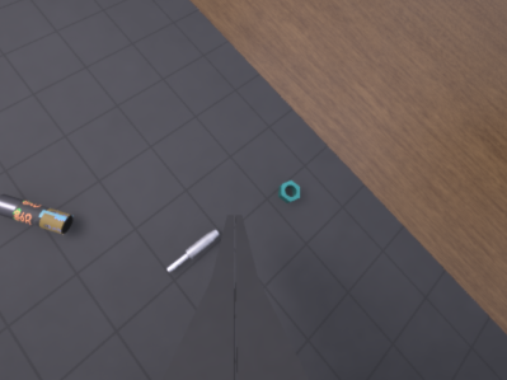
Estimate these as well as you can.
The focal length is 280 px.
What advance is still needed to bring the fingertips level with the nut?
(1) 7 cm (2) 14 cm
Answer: (1) 7 cm
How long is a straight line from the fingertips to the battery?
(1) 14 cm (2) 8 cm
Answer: (1) 14 cm
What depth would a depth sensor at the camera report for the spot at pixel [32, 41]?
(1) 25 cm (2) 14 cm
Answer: (1) 25 cm
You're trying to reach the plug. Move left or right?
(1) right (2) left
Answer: (2) left
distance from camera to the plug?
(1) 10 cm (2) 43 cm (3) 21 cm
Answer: (3) 21 cm
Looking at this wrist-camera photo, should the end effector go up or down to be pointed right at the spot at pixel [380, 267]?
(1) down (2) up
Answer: (1) down
